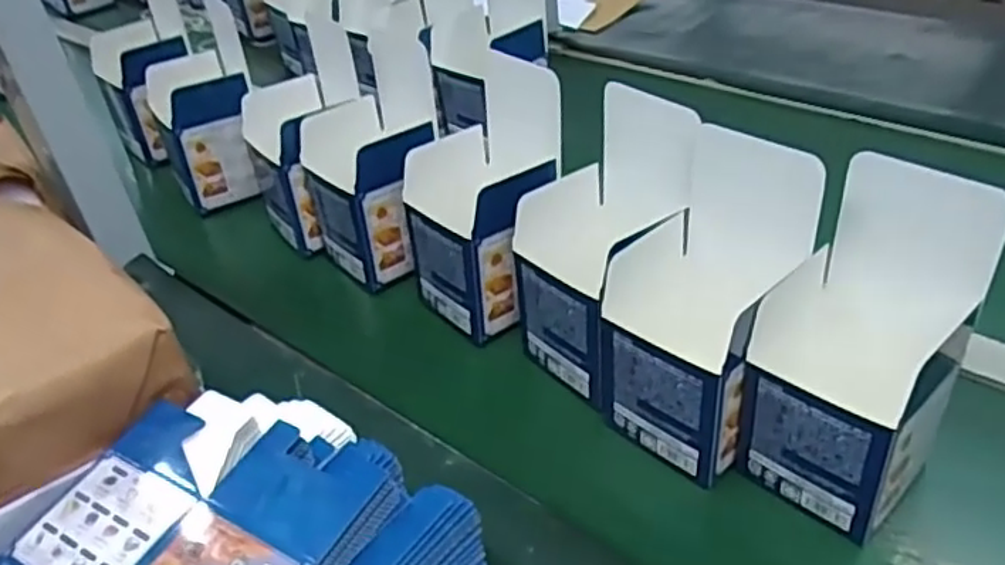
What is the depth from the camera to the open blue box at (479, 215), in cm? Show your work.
Edges: (515, 56), (440, 314)
Real span across the line of sight ≈ 19.6 cm
Apparent span = √((515 − 440)² + (314 − 56)²) = 269 px
Focal length ≈ 810 px
Distance from the camera = focal length × real span / apparent span = 810 × 19.6 / 269 = 59.0 cm
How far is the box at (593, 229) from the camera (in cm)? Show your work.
Edges: (657, 96), (534, 362)
Real span across the line of sight ≈ 19.3 cm
Apparent span = √((657 − 534)² + (362 − 96)²) = 293 px
Distance from the camera = focal length × real span / apparent span = 810 × 19.3 / 293 = 53.4 cm
